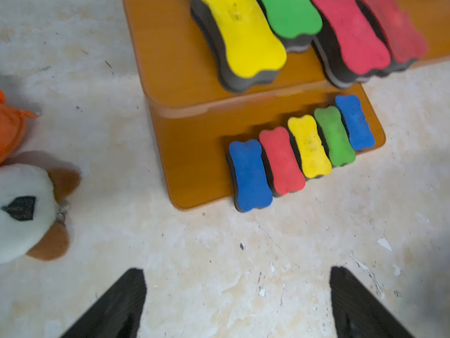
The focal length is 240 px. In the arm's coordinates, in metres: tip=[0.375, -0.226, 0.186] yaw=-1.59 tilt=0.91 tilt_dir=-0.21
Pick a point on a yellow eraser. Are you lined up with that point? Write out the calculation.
Yellow eraser: pixel (302, 126)
Spot straight below the gripper: (203, 267)
Offset right in the picture ~ 0.106 m
Offset up in the picture ~ 0.141 m
Picture right, in the arm's axes = (cos(yaw), sin(yaw)) = (cos(-1.59), sin(-1.59)) = (-0.019, -1.000)
Picture up, in the arm's axes = (-sin(yaw), cos(yaw)) = (1.000, -0.019)
Move = offset right * picture right + offset up * picture up = 0.106 * (-0.019, -1.000) + 0.141 * (1.000, -0.019) = (0.139, -0.109) m
Target = tip + move = (0.375, -0.226) + (0.139, -0.109) = (0.514, -0.335) m
Distance to move = sqrt(0.139**2 + (-0.109)**2) = 0.177 m
Lined up (within 0.02 m)? 0.177 >= 0.02, so no
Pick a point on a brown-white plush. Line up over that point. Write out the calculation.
Brown-white plush: pixel (1, 214)
Spot straight below the gripper: (203, 267)
Offset right in the picture ~ -0.165 m
Offset up in the picture ~ 0.038 m
Picture right, in the arm's axes = (cos(yaw), sin(yaw)) = (cos(-1.59), sin(-1.59)) = (-0.019, -1.000)
Picture up, in the arm's axes = (-sin(yaw), cos(yaw)) = (1.000, -0.019)
Move = offset right * picture right + offset up * picture up = -0.165 * (-0.019, -1.000) + 0.038 * (1.000, -0.019) = (0.041, 0.164) m
Target = tip + move = (0.375, -0.226) + (0.041, 0.164) = (0.416, -0.062) m
Distance to move = sqrt(0.041**2 + 0.164**2) = 0.169 m
Already lined up (within 0.02 m)? 0.169 >= 0.02, so no
